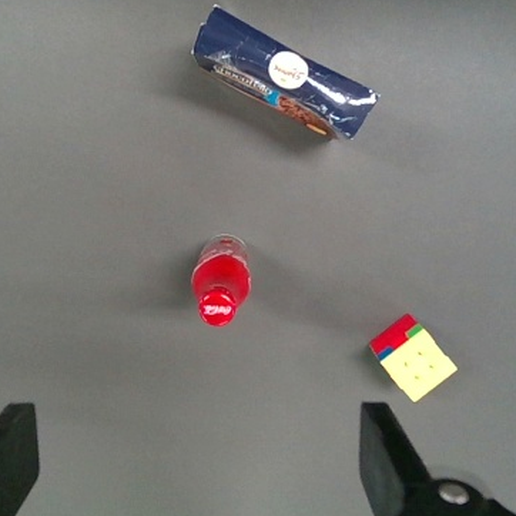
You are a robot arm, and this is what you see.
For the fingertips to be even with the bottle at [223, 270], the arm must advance 0.30m.
